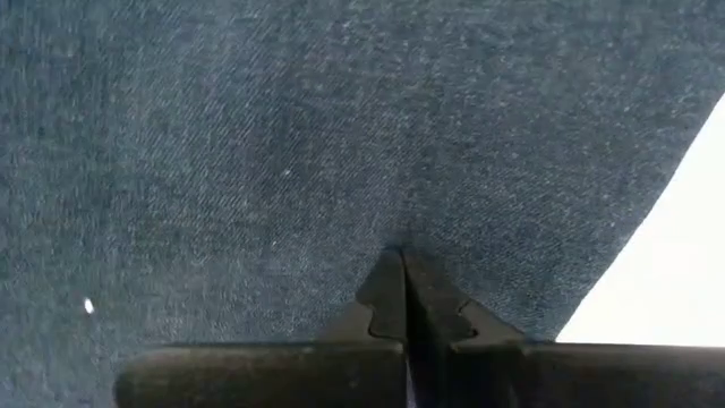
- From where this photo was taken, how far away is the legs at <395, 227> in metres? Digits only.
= 0.11
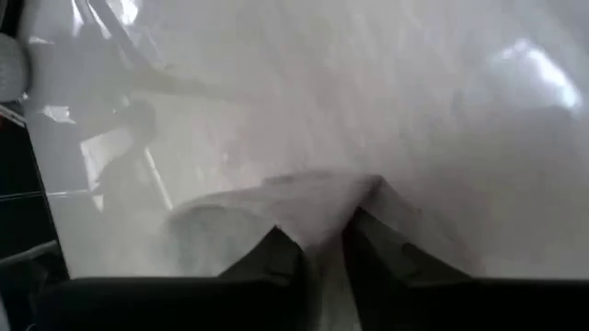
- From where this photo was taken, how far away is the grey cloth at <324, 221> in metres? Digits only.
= 0.09
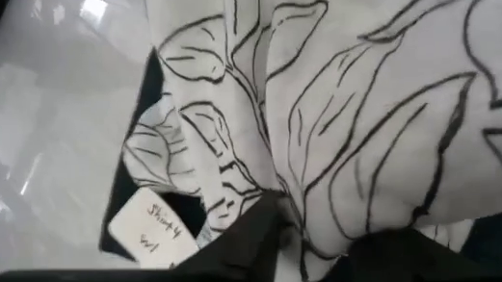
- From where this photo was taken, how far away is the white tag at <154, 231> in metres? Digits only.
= 0.18
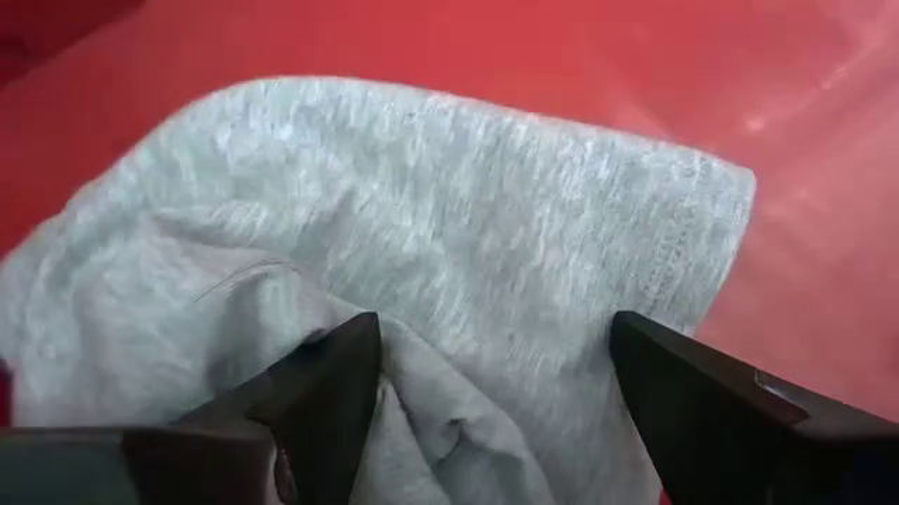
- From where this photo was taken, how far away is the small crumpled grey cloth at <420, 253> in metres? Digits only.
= 0.12
